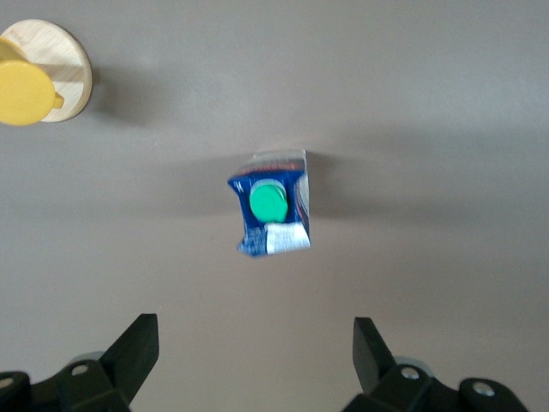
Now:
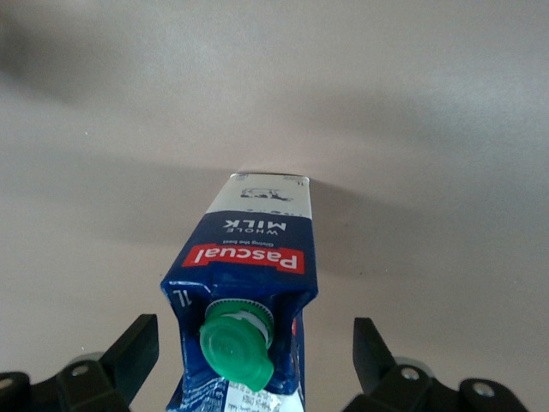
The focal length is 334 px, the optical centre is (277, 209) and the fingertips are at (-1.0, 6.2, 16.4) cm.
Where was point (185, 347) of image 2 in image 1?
[243, 211]
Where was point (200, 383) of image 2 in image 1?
[253, 231]
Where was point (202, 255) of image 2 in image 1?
[244, 172]
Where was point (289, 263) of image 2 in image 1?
[289, 168]
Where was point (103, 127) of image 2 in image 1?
[166, 138]
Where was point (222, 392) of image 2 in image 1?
[264, 237]
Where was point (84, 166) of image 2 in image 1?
[153, 168]
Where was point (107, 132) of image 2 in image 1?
[168, 141]
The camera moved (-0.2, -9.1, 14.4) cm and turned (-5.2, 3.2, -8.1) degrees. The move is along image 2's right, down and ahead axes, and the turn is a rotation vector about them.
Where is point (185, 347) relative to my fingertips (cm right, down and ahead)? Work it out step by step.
Match in image 1: (243, 211)
Lens distortion: small
With the camera's turn undone = (243, 211) rotated by (5.2, -3.2, 8.1) degrees = (226, 174)
Disparity in y = 174 - 347 = -173 px
Pixels from centre = 174 - 209 = -35 px
Depth = (focal length × move down - pixels from centre × move ahead) / disparity = (334 × (-9.1) - (-35) × 14.4) / (-173) = (-3039.4 - (-504)) / (-173) = -2535.4 / (-173) = 14.7 cm
Right of the camera = (x - centre x) × depth / focal length = (185 - 277) × 14.7 / 334 = -4.0 cm
Down from the camera = (y - centre y) × depth / focal length = (347 - 209) × 14.7 / 334 = 6.1 cm
From the fingertips = (right, down, depth) - fingertips = (-4.0, 6.1, 14.7) - (-1.0, 6.2, 16.4) = (-3.0, -0.1, -1.7) cm
If I closed now, would that point be between the fingertips? maybe
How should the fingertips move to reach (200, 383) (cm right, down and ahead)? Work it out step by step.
Match in image 1: (253, 231)
Lens distortion: small
With the camera's turn undone = (253, 231) rotated by (5.2, -3.2, 8.1) degrees = (234, 196)
Disparity in y = 196 - 383 = -187 px
Pixels from centre = 196 - 209 = -13 px
Depth = (focal length × move down - pixels from centre × move ahead) / disparity = (334 × (-9.1) - (-13) × 14.4) / (-187) = (-3039.4 - (-187.2)) / (-187) = -2852.2 / (-187) = 15.3 cm
Right of the camera = (x - centre x) × depth / focal length = (200 - 277) × 15.3 / 334 = -3.5 cm
Down from the camera = (y - centre y) × depth / focal length = (383 - 209) × 15.3 / 334 = 8.0 cm
From the fingertips = (right, down, depth) - fingertips = (-3.5, 8.0, 15.3) - (-1.0, 6.2, 16.4) = (-2.5, 1.8, -1.1) cm
If I closed now, would that point be between the fingertips? maybe
